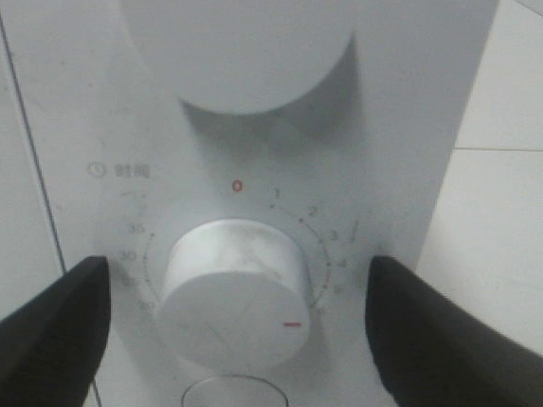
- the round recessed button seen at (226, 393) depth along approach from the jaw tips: 1.7 centimeters
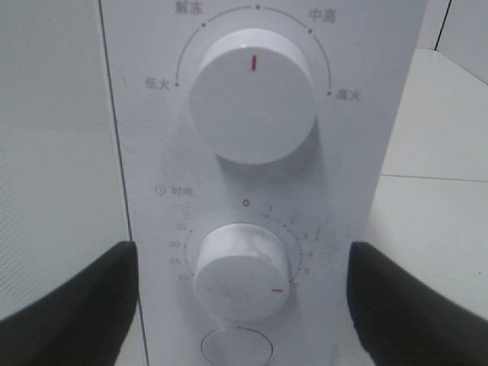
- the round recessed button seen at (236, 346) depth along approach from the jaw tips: 4.3 centimeters
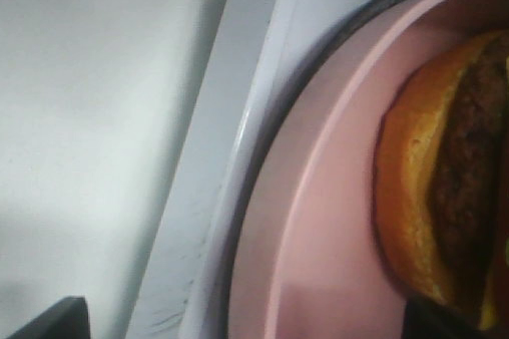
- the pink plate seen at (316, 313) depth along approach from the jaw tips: 4.8 centimeters
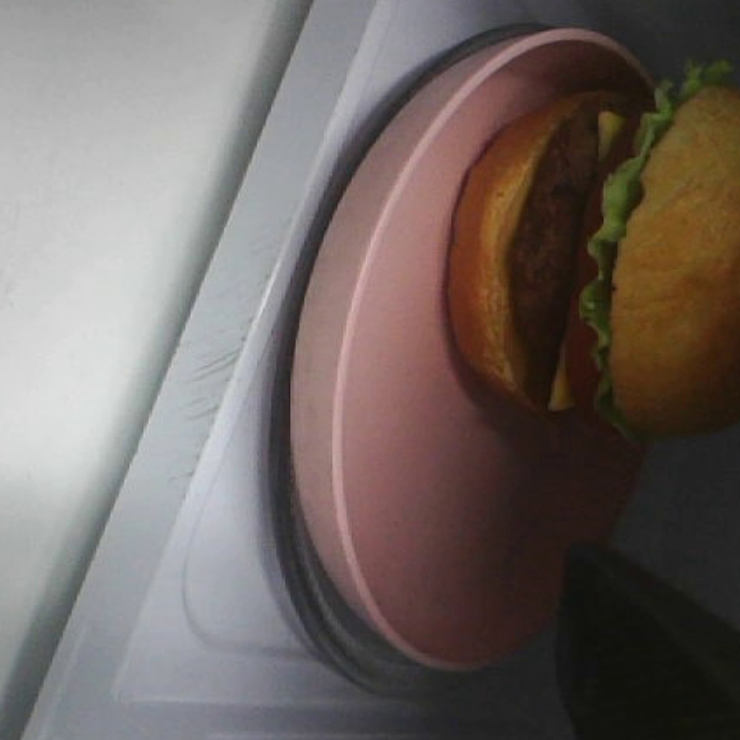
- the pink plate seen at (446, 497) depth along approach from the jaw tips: 16.3 centimeters
